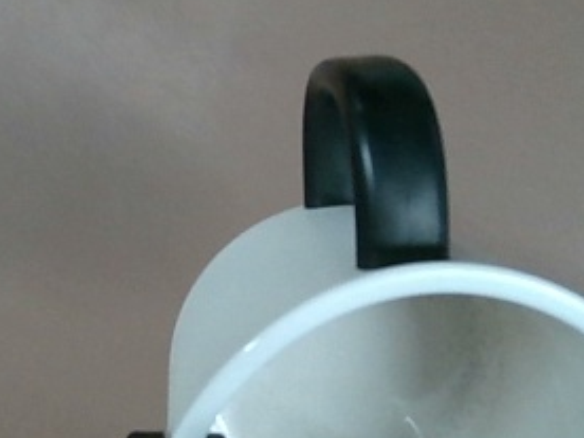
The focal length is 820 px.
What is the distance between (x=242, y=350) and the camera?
0.130 m

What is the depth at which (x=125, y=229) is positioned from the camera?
42.9 centimetres

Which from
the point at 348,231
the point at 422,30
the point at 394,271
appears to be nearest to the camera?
the point at 394,271

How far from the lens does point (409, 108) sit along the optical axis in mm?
131

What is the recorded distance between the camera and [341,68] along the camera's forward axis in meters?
0.139

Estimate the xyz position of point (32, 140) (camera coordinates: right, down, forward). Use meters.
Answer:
(-0.139, -0.042, 0.427)

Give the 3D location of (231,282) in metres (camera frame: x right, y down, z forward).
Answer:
(-0.012, 0.013, 0.163)

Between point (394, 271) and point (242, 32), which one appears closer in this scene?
point (394, 271)

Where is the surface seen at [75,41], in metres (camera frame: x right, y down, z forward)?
(-0.115, -0.094, 0.425)

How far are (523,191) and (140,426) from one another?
0.233 meters

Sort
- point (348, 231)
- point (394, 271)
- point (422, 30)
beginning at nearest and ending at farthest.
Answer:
point (394, 271) → point (348, 231) → point (422, 30)

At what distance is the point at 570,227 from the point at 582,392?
0.897ft

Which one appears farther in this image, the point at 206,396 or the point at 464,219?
the point at 464,219

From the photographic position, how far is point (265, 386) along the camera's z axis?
0.213m

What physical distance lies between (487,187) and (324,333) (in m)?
0.241

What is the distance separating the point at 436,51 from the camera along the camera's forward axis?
422 millimetres

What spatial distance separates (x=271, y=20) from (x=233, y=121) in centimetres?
5.6

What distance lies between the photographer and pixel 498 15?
0.420 meters

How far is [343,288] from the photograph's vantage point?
0.129 m

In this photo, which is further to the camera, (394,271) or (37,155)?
(37,155)

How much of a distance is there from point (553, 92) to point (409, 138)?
0.319 metres

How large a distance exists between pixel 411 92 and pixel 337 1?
303mm

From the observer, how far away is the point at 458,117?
1.388 ft
